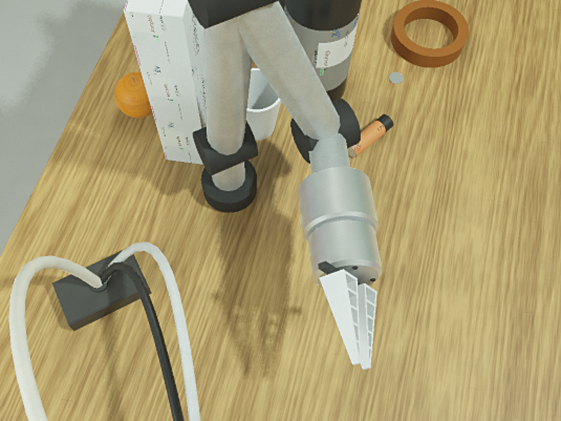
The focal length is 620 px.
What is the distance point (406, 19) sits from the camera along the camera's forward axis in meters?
0.894

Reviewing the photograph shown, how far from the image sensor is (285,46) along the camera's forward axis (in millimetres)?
476

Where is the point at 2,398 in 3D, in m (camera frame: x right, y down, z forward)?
(-0.305, 0.206, 0.672)

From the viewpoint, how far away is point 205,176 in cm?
75.6

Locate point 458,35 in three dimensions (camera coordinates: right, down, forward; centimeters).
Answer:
(24.8, -24.4, 87.3)

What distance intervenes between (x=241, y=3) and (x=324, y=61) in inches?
14.28

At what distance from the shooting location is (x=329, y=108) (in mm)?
600

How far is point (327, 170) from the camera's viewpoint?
1.955ft

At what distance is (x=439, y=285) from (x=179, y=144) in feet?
1.167

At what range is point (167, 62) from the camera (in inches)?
24.46

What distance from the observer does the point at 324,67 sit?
0.763 metres

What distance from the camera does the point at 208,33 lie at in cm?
45.5

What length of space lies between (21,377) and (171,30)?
1.082 feet

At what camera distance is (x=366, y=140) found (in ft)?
2.630

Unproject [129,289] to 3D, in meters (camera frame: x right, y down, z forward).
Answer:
(-0.172, 0.089, 0.700)
